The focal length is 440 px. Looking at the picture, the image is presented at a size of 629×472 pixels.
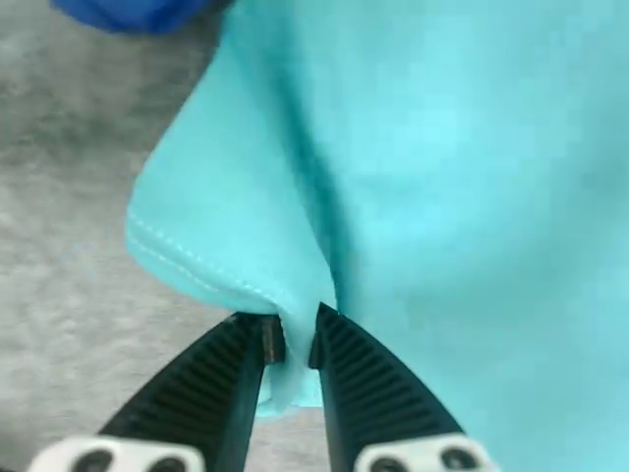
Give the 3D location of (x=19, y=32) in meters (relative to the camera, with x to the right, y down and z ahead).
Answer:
(-0.083, -0.056, 0.120)

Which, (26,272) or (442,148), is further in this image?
(26,272)

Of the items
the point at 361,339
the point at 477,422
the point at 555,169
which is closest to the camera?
the point at 361,339

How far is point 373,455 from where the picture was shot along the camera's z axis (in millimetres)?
76

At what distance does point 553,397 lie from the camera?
173 millimetres

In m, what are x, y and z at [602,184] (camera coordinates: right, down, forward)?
(0.087, -0.016, 0.139)

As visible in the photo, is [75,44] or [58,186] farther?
[58,186]

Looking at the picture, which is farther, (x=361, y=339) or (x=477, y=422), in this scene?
(x=477, y=422)

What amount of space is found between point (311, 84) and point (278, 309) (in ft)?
0.21

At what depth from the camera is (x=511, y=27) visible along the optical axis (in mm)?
117

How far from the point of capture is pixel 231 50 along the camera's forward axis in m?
0.12

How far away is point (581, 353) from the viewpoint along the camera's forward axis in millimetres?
163

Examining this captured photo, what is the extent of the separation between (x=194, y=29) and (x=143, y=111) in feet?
0.09

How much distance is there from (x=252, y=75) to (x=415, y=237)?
6.9 cm

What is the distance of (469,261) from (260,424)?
11.5cm

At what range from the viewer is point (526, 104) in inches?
5.06

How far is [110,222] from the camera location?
14.8 centimetres

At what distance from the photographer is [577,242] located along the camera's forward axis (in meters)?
0.14

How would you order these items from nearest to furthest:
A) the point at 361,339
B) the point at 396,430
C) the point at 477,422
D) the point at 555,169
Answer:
the point at 396,430 < the point at 361,339 < the point at 555,169 < the point at 477,422

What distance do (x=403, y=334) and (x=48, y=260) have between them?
5.07 inches

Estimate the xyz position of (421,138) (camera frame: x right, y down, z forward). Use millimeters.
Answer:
(28, -28, 127)

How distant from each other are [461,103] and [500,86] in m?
0.01

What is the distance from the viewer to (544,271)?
147mm
